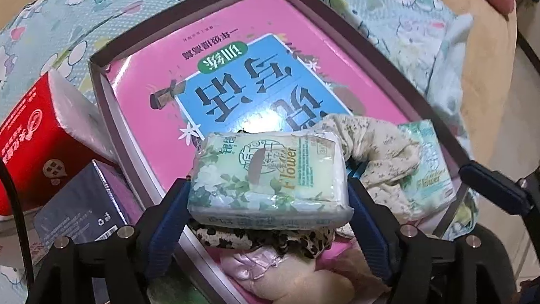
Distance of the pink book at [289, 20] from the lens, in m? 0.243 m.
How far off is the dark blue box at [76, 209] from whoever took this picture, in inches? The camera is 3.9 in from the dark blue box at [76, 209].
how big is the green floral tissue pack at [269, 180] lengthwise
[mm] Probably 71 mm.
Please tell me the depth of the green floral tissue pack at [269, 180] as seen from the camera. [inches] That's 4.1 in.
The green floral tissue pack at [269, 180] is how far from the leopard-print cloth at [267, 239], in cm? Somewhere around 4.4 cm.
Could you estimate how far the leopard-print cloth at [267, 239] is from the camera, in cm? 12.3 cm or so.
